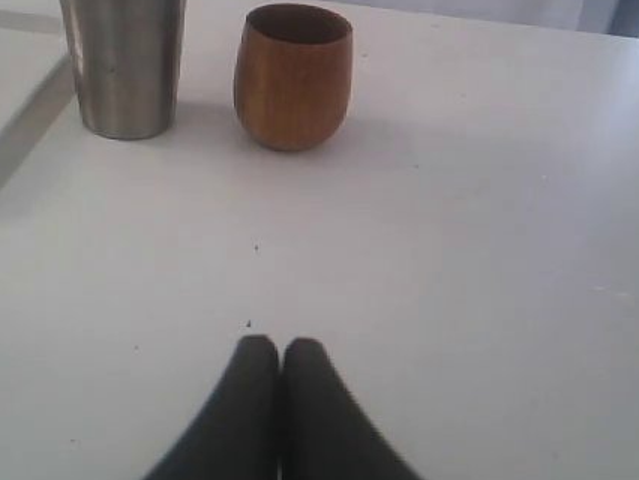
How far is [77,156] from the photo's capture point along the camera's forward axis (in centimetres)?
46.0

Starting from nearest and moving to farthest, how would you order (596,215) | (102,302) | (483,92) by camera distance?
(102,302) < (596,215) < (483,92)

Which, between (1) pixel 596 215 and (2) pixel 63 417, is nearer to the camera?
(2) pixel 63 417

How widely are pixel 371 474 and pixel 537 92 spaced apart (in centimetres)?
57.8

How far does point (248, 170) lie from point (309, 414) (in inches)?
15.21

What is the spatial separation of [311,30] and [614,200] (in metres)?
0.225

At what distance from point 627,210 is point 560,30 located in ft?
1.031

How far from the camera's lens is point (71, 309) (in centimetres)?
35.2

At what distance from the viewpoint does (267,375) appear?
4.02 inches

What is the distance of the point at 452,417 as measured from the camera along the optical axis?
32.9 centimetres

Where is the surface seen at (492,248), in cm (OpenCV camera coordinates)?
(9.9, 0.5, 43.2)

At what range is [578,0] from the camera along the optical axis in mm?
744

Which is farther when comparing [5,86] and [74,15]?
[5,86]

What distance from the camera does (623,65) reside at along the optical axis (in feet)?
2.225

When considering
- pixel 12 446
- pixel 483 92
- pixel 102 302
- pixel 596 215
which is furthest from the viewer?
pixel 483 92

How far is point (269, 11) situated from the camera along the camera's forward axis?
487 millimetres

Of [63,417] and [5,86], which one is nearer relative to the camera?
[63,417]

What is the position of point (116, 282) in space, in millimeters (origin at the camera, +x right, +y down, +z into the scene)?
(-103, 22, 371)

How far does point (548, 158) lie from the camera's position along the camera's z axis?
52.6 centimetres

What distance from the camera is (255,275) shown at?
0.388 meters

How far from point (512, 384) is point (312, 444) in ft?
0.924

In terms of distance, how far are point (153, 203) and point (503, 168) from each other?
236 mm

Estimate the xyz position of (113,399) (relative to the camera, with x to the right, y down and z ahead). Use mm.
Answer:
(-88, 68, 313)
